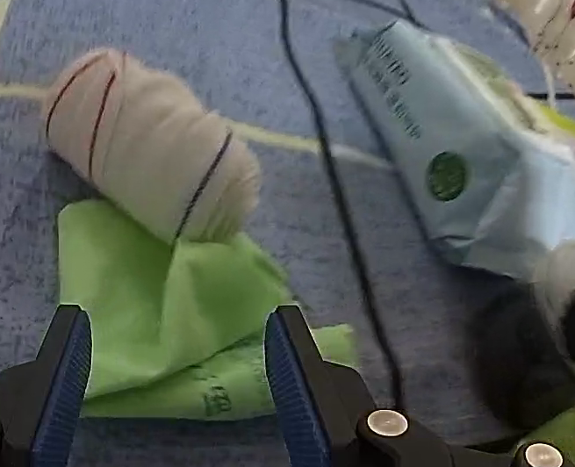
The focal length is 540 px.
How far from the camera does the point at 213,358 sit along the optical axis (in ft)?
0.525

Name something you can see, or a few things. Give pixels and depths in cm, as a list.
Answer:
- green cloth (177, 325): 15.0 cm

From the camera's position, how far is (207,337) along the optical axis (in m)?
0.159

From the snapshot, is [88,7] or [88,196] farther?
[88,7]

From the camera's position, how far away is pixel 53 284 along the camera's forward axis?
164 millimetres

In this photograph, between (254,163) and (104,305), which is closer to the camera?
(104,305)

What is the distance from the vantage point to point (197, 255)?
165mm

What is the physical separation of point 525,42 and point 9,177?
0.627m

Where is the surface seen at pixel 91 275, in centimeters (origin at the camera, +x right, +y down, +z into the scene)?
(-6.0, 1.4, 16.0)

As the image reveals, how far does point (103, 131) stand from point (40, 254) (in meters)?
0.047

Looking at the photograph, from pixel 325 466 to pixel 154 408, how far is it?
0.078 metres

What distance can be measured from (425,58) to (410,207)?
81mm

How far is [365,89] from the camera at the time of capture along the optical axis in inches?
12.31

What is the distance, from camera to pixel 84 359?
109 mm

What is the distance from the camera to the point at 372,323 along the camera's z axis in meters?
0.221

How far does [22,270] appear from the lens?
16.0cm

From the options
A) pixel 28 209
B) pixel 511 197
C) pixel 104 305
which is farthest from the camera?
pixel 511 197

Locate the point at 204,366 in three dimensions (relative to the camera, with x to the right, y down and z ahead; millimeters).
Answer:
(-23, 40, 155)
